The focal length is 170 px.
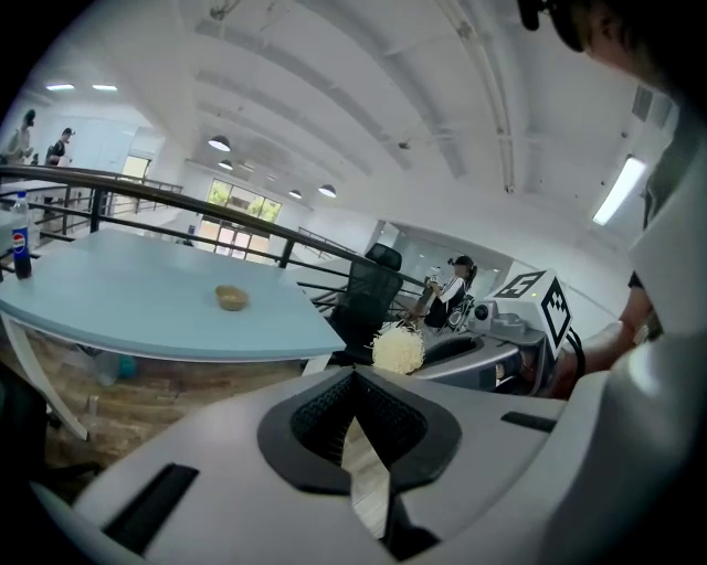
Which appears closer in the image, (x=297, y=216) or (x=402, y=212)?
(x=402, y=212)

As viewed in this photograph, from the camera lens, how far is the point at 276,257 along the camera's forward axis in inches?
49.06

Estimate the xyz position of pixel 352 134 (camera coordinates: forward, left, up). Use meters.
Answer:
(3.283, -0.044, 3.697)

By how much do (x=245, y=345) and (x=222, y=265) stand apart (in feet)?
2.020

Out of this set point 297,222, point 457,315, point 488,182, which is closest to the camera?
point 457,315

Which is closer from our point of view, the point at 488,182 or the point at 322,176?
the point at 488,182

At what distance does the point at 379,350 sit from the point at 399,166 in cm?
503.5

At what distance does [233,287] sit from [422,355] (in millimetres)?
636

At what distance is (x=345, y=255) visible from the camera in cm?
158.0

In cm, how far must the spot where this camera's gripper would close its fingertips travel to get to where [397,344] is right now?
4.2

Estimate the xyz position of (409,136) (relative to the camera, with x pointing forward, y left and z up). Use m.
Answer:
(2.676, -1.196, 3.064)

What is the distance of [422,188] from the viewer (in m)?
3.727

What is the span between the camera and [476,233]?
2.793 meters

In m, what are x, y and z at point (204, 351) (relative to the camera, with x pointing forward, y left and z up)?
(0.302, 0.342, -0.157)

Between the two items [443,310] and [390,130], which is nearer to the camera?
[443,310]

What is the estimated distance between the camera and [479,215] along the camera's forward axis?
276.2 cm

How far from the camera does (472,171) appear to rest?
2.658 m

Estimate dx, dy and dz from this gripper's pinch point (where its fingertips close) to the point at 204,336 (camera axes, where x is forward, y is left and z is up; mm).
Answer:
(227, 381, -78)

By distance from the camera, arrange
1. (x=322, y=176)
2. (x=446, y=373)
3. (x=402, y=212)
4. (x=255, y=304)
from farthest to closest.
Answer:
(x=322, y=176), (x=402, y=212), (x=255, y=304), (x=446, y=373)

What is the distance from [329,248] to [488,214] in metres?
3.331

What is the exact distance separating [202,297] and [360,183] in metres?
5.976

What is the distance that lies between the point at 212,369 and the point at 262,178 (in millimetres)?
7421

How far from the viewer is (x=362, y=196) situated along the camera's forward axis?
513.2 cm

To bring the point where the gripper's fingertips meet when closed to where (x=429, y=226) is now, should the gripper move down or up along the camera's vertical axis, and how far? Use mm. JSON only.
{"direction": "up", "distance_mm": 1397}

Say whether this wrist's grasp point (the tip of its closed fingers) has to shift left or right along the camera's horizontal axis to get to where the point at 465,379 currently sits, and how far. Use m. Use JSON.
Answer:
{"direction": "right", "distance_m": 0.080}

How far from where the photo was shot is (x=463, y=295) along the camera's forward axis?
5.268 feet

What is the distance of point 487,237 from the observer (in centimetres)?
263.1
